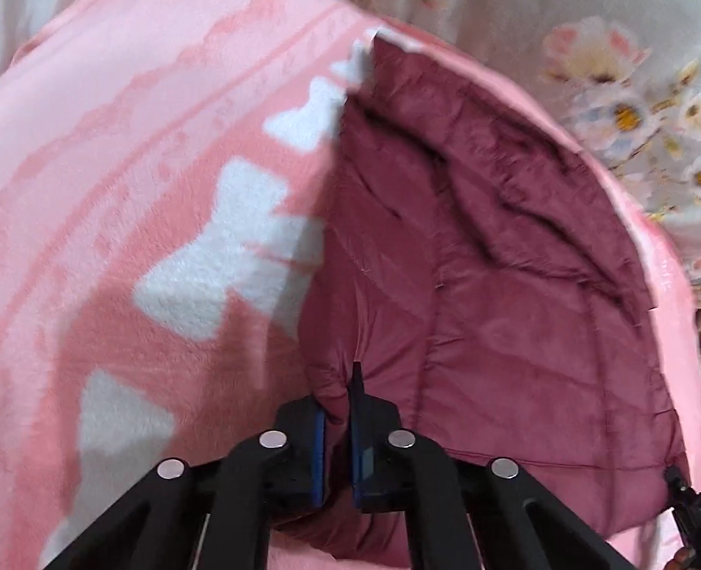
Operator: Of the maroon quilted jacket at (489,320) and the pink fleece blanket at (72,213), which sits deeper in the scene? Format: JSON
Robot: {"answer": "maroon quilted jacket"}
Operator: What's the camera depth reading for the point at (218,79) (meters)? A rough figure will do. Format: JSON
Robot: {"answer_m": 0.22}
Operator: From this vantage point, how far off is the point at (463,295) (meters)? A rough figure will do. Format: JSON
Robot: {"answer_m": 0.19}
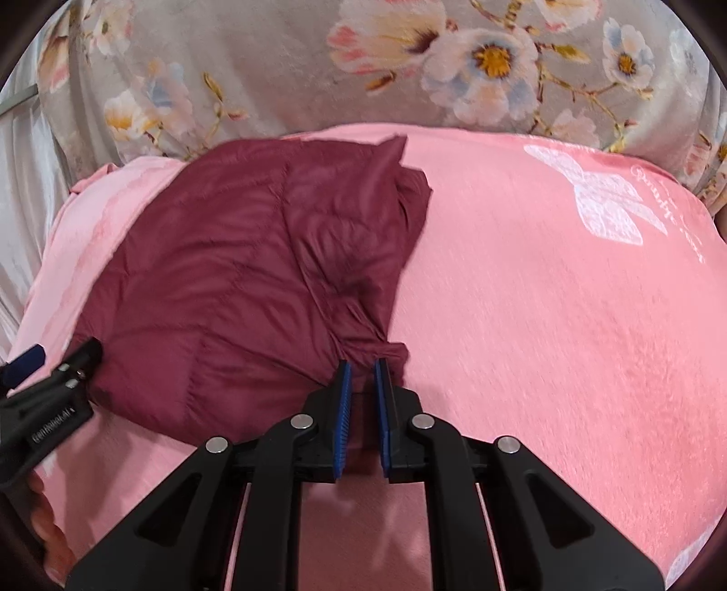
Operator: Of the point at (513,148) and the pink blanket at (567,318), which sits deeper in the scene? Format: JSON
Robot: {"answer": "point at (513,148)"}
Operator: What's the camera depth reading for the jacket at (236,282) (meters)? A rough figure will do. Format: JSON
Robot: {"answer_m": 0.12}
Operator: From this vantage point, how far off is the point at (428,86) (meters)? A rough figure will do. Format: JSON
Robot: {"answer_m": 0.35}
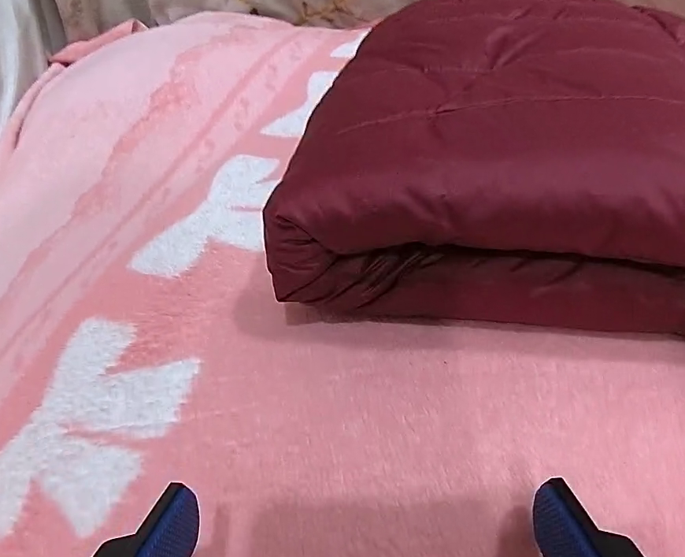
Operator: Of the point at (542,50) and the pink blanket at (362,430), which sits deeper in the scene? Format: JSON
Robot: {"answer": "point at (542,50)"}
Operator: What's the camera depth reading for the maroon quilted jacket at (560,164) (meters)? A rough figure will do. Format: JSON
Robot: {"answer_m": 0.13}
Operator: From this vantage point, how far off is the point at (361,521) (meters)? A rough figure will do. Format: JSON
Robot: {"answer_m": 0.12}
